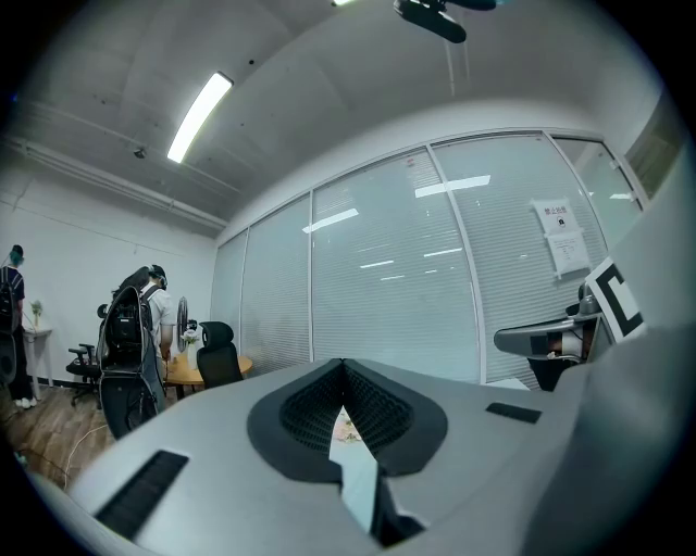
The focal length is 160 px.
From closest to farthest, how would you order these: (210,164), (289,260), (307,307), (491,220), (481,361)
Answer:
1. (481,361)
2. (491,220)
3. (307,307)
4. (289,260)
5. (210,164)

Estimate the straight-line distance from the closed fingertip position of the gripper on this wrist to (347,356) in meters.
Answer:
1.059

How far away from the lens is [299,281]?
137.5 cm

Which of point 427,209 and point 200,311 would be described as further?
point 200,311

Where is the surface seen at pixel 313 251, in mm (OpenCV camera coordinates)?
(-282, -225, 1366)

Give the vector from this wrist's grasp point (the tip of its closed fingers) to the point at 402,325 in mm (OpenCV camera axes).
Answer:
(327, 232, 825)

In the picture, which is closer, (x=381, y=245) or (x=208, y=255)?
(x=381, y=245)

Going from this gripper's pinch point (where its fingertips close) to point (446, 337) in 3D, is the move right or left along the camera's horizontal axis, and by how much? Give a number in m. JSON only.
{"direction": "right", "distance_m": 0.548}

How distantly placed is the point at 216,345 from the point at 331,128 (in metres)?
2.544

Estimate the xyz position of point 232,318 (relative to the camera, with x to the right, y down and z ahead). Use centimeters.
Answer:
(-148.8, 53.3, 184.7)

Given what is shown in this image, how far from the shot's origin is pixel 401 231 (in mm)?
1044

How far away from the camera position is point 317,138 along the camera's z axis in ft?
5.673

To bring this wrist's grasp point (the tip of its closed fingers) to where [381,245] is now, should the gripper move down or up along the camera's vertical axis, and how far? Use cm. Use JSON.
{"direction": "up", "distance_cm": 27.2}

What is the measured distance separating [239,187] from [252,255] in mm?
1949

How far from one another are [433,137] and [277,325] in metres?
2.137

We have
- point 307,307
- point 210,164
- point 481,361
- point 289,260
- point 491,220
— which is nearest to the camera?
point 481,361

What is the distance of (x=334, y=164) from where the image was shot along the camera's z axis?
146.3 cm

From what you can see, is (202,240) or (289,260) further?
(202,240)

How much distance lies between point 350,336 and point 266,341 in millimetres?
915

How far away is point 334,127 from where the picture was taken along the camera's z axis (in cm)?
162.8

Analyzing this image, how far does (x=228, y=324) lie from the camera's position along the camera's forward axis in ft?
6.153

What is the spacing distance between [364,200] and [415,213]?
1.393ft

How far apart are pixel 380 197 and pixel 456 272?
2.521ft

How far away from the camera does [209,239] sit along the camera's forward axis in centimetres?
251.6

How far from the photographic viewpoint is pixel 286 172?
1.853 metres

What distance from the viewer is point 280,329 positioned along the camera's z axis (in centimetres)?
138.9

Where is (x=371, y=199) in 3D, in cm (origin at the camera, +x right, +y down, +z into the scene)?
(19.0, -61.4, 120.0)
